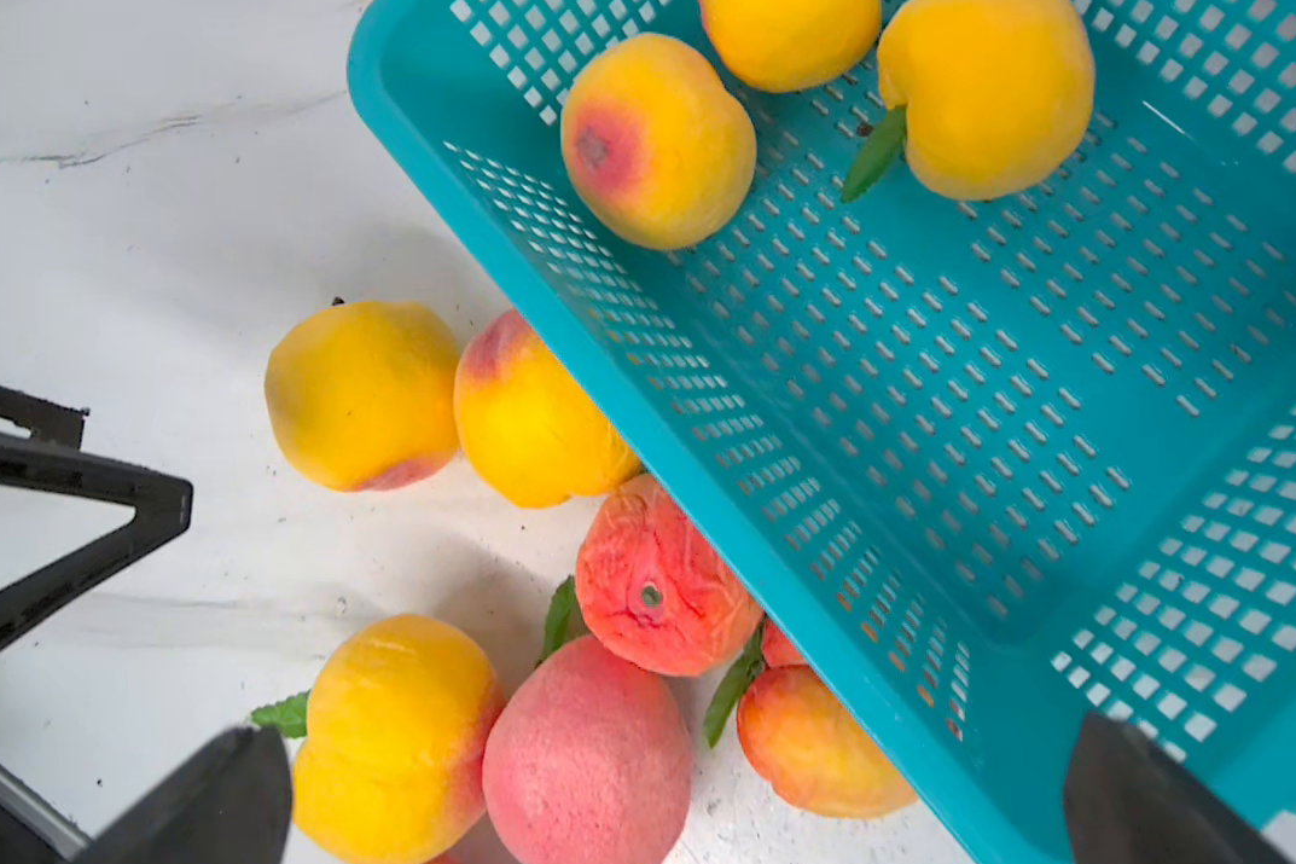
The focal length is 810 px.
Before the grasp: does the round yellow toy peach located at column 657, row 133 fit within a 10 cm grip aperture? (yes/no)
Yes.

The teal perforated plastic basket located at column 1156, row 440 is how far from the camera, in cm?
Approximately 30.3 cm.

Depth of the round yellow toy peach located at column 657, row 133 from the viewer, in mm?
Approximately 304 mm.

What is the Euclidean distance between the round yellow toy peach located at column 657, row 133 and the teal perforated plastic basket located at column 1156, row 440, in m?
Approximately 0.215 m.

